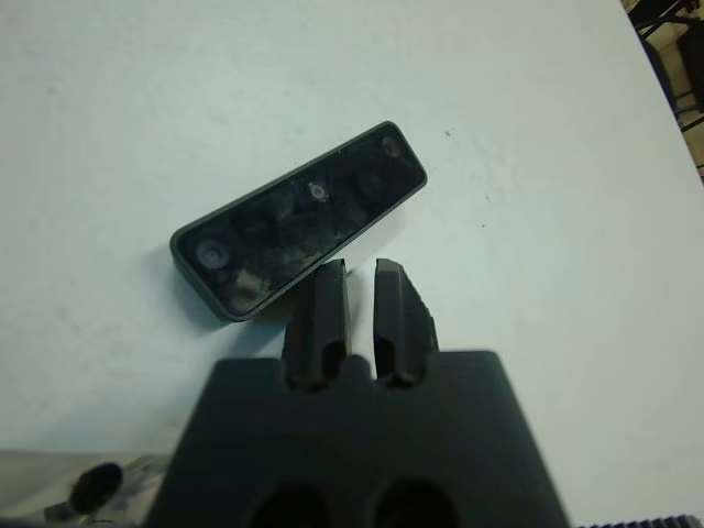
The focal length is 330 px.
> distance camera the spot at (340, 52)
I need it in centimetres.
13.6
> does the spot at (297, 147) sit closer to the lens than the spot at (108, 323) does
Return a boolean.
false
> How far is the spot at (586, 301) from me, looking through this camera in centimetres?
20.2
